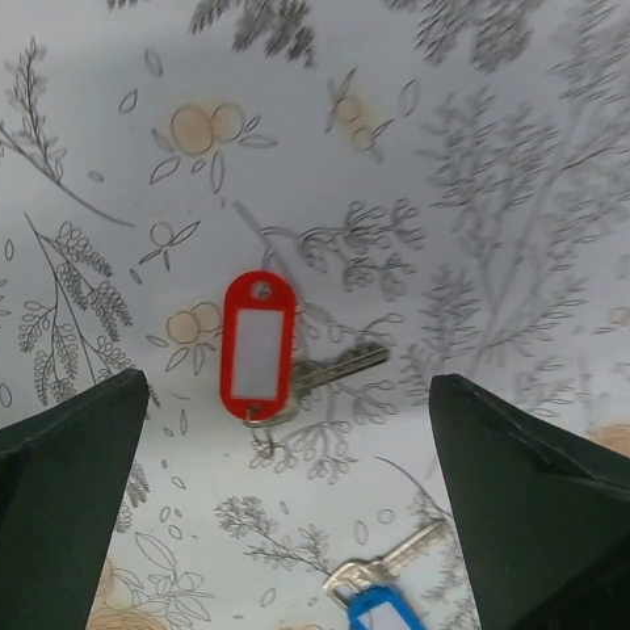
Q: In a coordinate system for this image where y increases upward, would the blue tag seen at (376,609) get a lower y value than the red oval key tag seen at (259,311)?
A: yes
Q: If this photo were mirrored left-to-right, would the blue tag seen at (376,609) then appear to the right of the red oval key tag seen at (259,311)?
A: no
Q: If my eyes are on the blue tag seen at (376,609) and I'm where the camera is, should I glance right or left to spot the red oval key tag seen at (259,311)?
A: left
